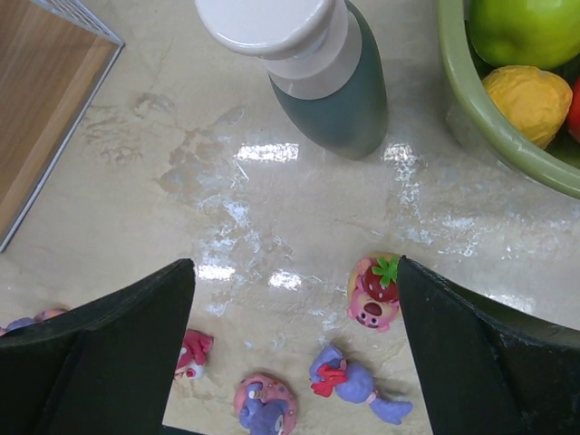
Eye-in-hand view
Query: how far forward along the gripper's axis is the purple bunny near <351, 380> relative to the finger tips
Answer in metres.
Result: 0.008m.
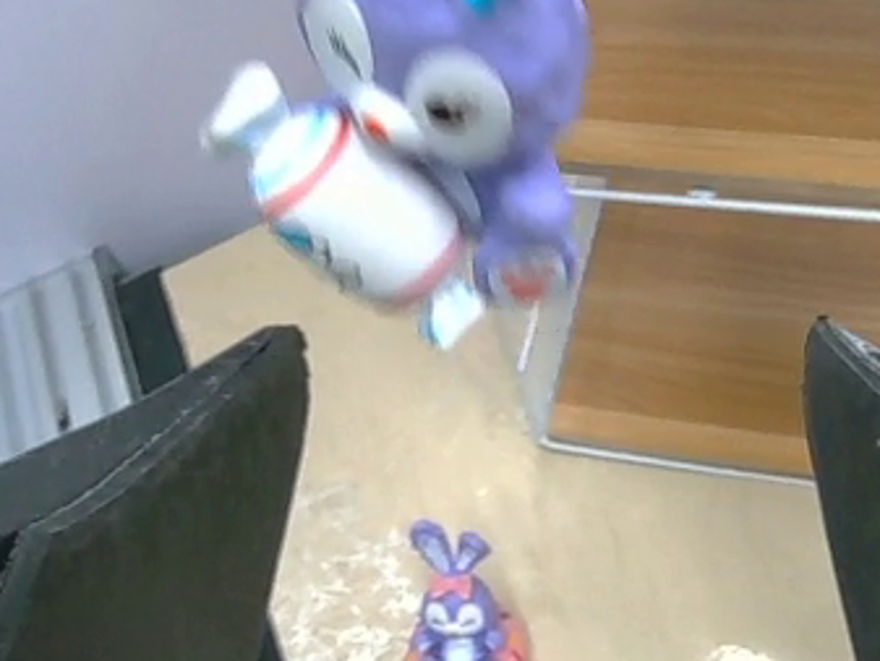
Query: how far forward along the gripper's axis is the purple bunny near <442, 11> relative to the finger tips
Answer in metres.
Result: 0.007m.
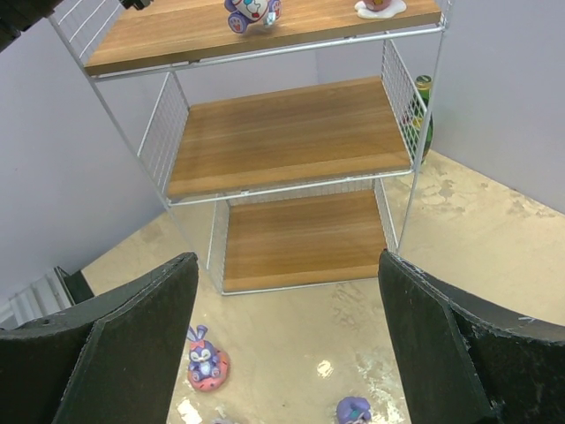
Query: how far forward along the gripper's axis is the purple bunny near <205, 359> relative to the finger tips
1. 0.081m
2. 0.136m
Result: 1
